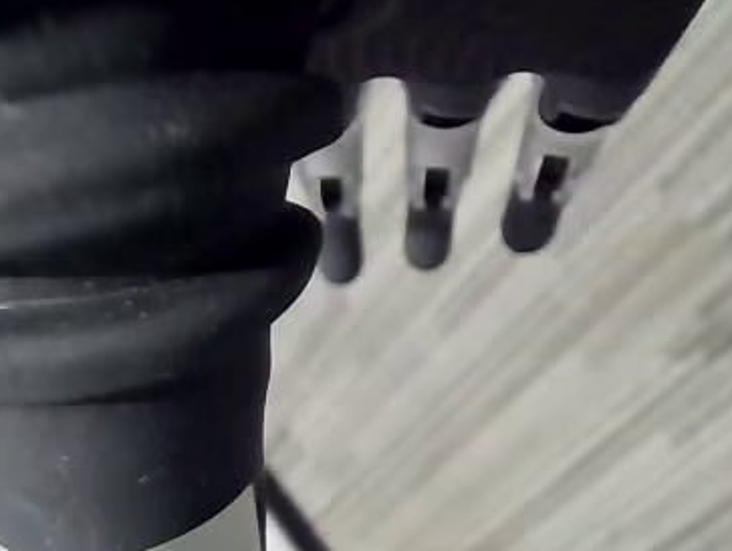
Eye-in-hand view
**Question:** How far from the camera would you say the spot at 551,301 is? Report lengths in inches. Just the number.
**Answer:** 23.2

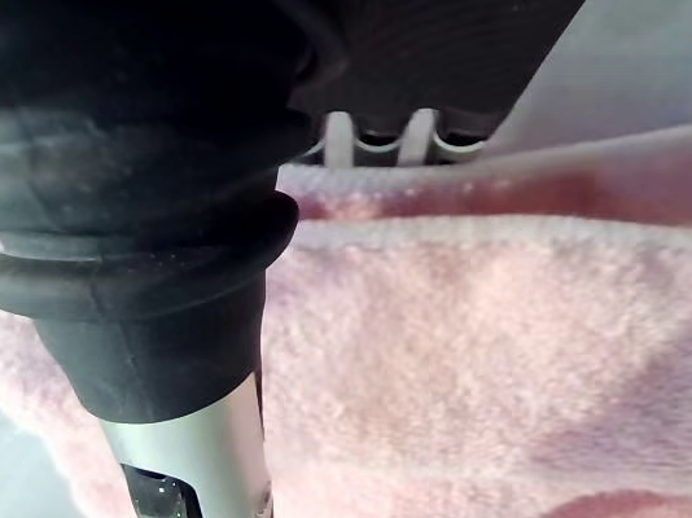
**Question:** How far from the camera would you say the spot at 337,42 is? Report lengths in inches. Just the number.
**Answer:** 2.5

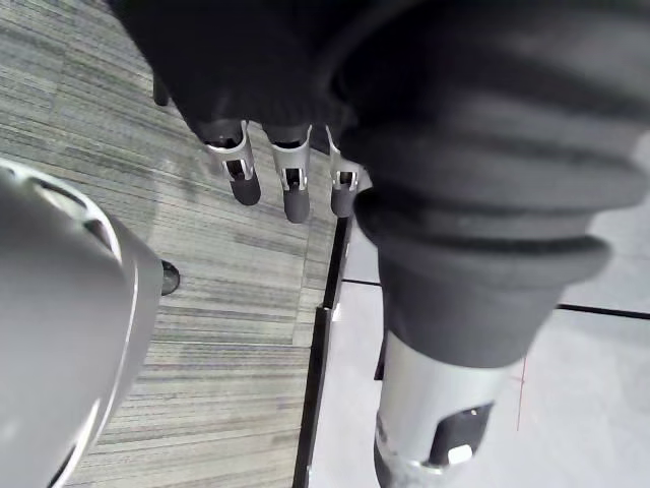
**Question:** How far from the camera would you say the spot at 276,214 is? Report lengths in inches. Just the number.
**Answer:** 25.5

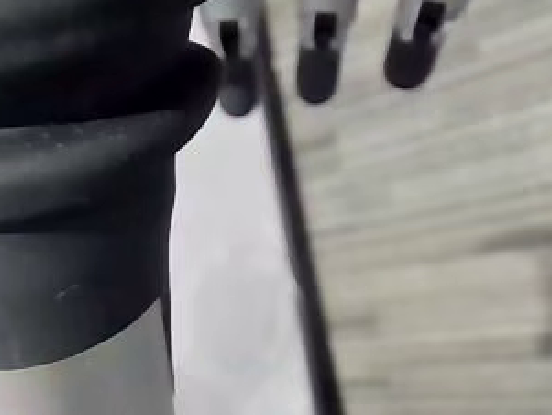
**Question:** How far from the camera would you say the spot at 477,101 is? Report lengths in inches. Just the number.
**Answer:** 23.2

